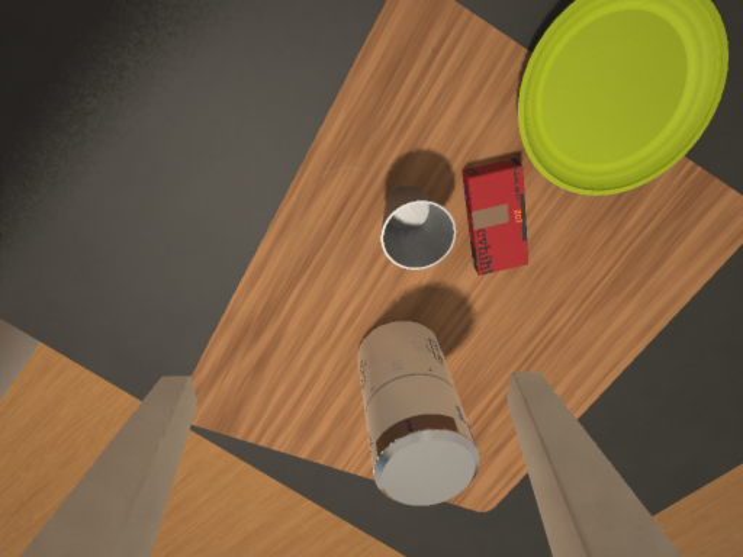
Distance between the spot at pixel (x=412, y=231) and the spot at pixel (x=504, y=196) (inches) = 2.5
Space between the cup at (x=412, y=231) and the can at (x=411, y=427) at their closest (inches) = 2.7
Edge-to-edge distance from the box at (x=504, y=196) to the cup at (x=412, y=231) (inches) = 0.9
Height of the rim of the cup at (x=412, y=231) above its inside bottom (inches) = 1.6
